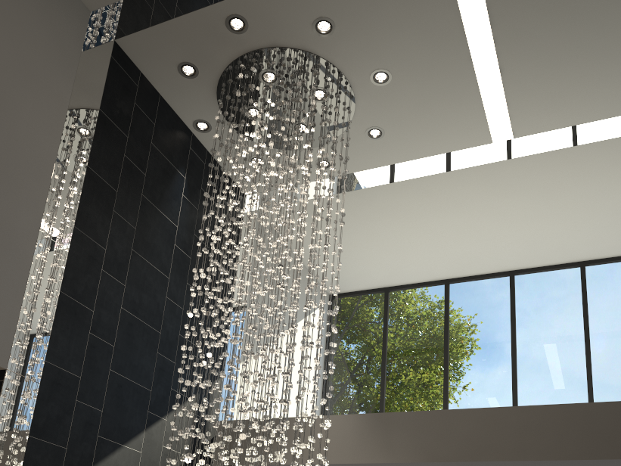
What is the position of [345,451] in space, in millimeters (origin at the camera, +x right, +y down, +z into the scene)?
(344, 2082, 6057)

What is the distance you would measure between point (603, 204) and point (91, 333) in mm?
5657

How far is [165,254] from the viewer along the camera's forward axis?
6.20 m

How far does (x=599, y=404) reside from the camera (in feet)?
17.7

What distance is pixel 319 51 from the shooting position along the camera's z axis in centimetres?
609

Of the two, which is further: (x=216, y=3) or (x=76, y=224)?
(x=216, y=3)

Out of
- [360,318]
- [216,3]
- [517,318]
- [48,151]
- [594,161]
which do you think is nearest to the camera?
[48,151]

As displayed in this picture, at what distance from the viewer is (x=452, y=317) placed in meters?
8.91

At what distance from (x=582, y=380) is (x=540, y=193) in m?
2.32

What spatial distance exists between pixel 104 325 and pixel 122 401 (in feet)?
2.10

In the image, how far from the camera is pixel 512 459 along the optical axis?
541cm

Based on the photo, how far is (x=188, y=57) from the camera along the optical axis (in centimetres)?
624

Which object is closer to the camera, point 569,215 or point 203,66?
point 203,66

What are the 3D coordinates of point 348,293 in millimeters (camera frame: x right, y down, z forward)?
(563, 886, 9772)

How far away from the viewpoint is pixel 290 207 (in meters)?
5.43

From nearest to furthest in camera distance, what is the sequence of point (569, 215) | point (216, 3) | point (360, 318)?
1. point (216, 3)
2. point (569, 215)
3. point (360, 318)

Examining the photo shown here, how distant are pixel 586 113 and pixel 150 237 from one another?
4.15 m

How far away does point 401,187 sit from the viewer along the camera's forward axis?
7.58 m

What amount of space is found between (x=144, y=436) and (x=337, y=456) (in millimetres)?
1880

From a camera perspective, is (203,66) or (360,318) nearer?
(203,66)

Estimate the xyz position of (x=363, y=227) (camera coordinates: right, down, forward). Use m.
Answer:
(0.65, -0.05, 8.29)

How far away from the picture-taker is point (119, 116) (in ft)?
19.6

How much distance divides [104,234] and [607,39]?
4331 mm
